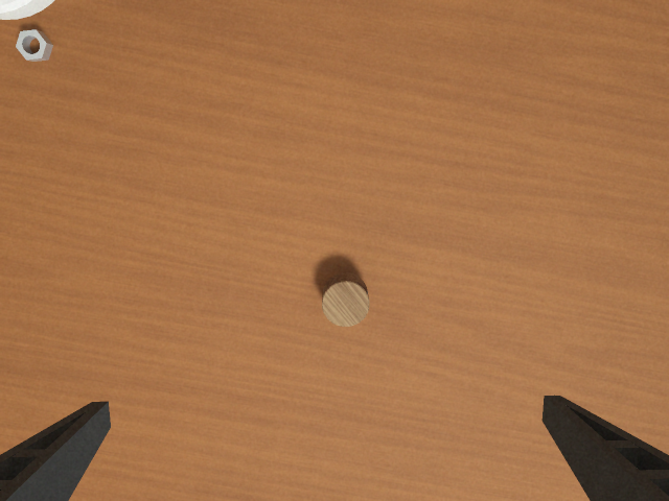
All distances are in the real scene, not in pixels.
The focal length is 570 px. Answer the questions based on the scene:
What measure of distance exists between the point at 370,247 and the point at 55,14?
0.23 m

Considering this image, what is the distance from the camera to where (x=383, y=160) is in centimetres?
35.2

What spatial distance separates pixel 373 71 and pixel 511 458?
27.7cm

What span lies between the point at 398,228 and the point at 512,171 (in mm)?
79

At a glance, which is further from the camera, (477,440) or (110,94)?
(477,440)

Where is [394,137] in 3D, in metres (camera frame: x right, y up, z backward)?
(0.037, 0.070, -0.349)

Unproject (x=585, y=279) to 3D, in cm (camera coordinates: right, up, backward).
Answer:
(16.3, -1.9, -36.7)

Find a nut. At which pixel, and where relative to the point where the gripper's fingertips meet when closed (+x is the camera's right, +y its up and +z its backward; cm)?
(25,45), offset (-18.1, 15.5, -21.4)

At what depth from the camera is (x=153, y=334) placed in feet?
1.24

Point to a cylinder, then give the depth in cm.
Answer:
(345,300), 34.8 cm

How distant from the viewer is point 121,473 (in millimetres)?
399

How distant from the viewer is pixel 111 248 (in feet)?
1.20

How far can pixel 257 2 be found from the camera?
13.13 inches

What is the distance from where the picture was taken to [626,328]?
0.37 metres

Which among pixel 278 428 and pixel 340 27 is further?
pixel 278 428

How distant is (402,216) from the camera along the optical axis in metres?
0.36

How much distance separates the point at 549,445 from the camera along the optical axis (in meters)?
0.39

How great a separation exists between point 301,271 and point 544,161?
0.17 m
